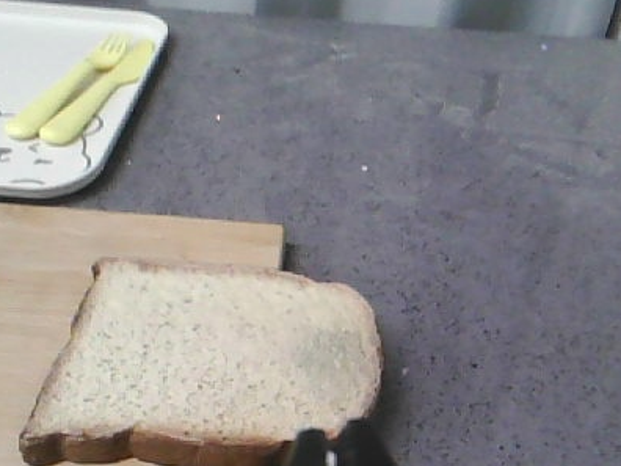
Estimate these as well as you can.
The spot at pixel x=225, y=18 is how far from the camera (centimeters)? 69.9 centimeters.
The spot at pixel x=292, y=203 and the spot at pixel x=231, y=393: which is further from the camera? The spot at pixel x=292, y=203.
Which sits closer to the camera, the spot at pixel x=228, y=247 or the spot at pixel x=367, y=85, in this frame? The spot at pixel x=228, y=247.
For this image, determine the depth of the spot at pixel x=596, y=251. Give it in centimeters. 45.6 centimeters.
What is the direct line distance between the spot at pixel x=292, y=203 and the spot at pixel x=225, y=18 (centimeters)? 28.6 centimeters.
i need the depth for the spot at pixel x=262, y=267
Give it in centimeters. 40.4 centimeters.
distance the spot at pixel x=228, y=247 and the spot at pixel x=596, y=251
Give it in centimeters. 21.8 centimeters.
